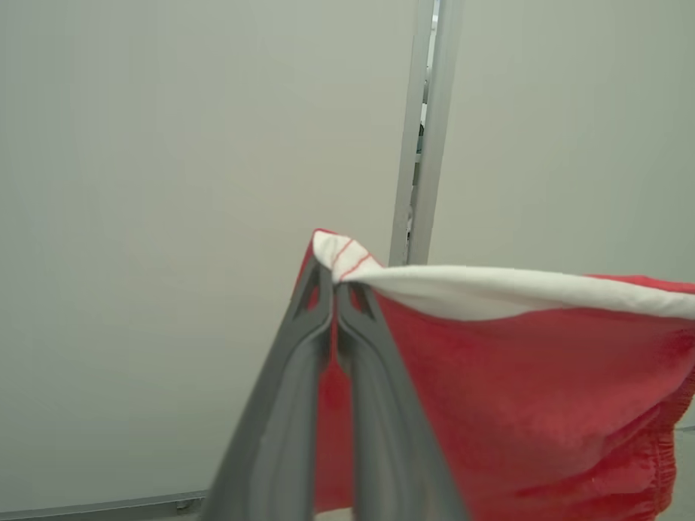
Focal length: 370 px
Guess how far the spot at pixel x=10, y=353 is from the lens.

21.7 inches.

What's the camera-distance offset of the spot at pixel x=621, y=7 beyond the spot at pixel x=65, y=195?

5.1 inches.

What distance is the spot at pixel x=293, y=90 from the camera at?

21.9 inches.

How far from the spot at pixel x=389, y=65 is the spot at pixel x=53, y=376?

30.0 inches.

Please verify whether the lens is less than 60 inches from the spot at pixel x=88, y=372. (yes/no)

Yes.

